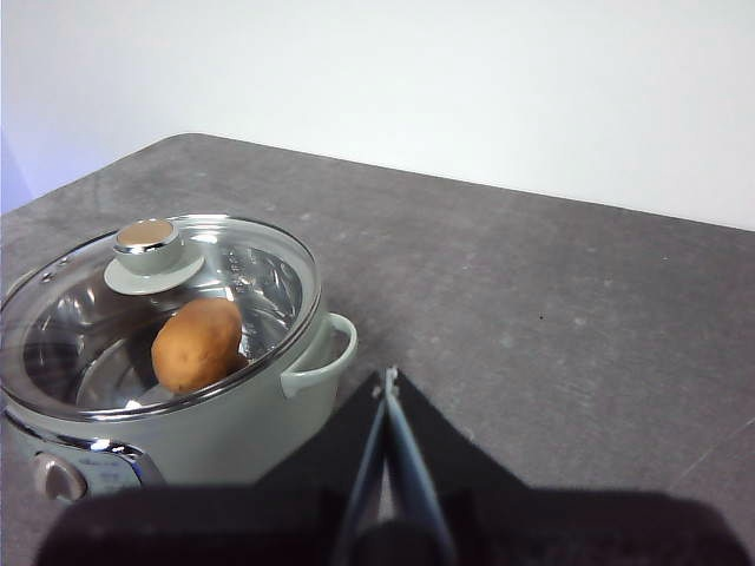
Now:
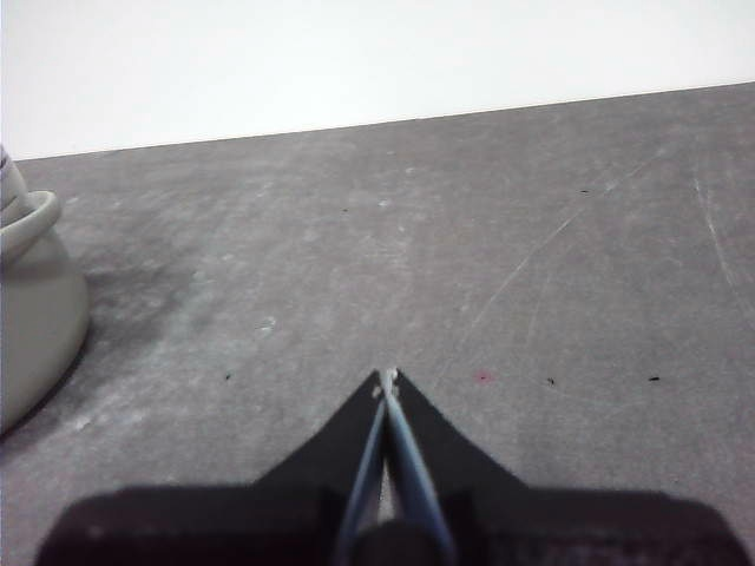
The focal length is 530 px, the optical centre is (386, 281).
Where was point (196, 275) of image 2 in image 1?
[409, 353]
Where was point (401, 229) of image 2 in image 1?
[593, 363]
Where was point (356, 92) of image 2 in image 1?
[571, 168]
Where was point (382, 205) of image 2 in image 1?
[578, 324]
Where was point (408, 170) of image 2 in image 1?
[607, 283]
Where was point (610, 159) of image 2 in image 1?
out of view
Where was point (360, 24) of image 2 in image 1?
[596, 112]
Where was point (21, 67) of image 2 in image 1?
[280, 72]
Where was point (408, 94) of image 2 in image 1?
[622, 184]
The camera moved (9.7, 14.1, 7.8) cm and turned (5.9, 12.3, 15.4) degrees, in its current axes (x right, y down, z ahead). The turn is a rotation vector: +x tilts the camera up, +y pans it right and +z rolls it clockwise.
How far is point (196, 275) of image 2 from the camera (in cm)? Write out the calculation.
In image 1: (409, 353)
Lens distortion: small
With the camera's turn undone = (409, 353) rotated by (-5.9, -12.3, -15.4) degrees = (321, 417)
Shift in y = 417 - 275 = 142 px
Pixels from centre = 417 - 281 = 136 px
Depth = (focal length × move down - pixels from centre × move ahead) / shift = (530 × 14.1 - 136 × 7.8) / 142 = (7473 - 1060.8) / 142 = 6412.2 / 142 = 45.2 cm
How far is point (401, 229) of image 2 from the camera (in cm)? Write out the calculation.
In image 1: (593, 363)
Lens distortion: small
With the camera's turn undone = (593, 363) rotated by (-5.9, -12.3, -15.4) degrees = (494, 372)
Shift in y = 372 - 229 = 143 px
Pixels from centre = 372 - 281 = 91 px
Depth = (focal length × move down - pixels from centre × move ahead) / shift = (530 × 14.1 - 91 × 7.8) / 143 = (7473 - 709.8) / 143 = 6763.2 / 143 = 47.3 cm
